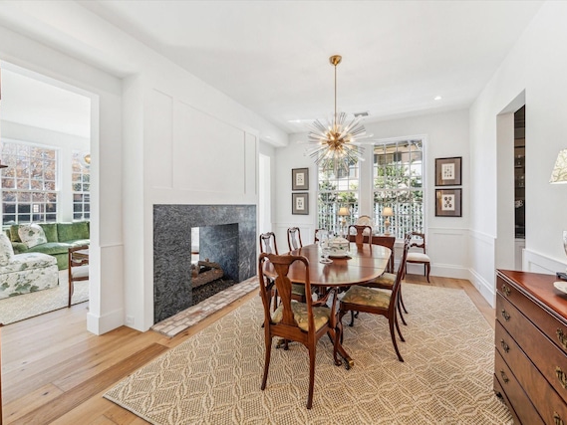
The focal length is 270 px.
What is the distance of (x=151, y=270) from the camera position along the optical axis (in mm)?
2872

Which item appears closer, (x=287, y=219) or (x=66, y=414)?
(x=66, y=414)

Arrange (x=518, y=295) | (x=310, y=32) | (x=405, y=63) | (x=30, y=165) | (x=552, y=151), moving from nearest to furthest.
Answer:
(x=518, y=295) < (x=552, y=151) < (x=310, y=32) < (x=405, y=63) < (x=30, y=165)

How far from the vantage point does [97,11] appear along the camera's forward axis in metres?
2.29

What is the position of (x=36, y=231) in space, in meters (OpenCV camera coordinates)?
(-4.78, 0.36, 5.08)

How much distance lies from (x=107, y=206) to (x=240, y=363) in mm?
2066

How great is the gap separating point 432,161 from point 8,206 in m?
8.21

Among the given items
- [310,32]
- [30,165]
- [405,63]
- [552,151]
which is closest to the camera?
[552,151]

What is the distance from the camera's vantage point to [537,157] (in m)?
2.36

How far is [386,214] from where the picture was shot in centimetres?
519

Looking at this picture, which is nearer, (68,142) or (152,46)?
(152,46)

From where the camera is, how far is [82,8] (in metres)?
2.22

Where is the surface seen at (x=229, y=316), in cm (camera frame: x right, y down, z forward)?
(-65, 124, 319)

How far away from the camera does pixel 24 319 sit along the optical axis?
3019mm

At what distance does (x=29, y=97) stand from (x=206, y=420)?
5.01 m

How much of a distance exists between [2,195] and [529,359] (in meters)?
7.73

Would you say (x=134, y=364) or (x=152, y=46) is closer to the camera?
(x=134, y=364)

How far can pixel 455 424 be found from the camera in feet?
5.39

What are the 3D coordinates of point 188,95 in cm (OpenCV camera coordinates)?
(-120, -149, 337)

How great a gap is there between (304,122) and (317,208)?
1.88m

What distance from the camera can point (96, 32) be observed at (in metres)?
2.34

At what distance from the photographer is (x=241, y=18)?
240 cm

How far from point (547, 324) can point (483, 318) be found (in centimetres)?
229
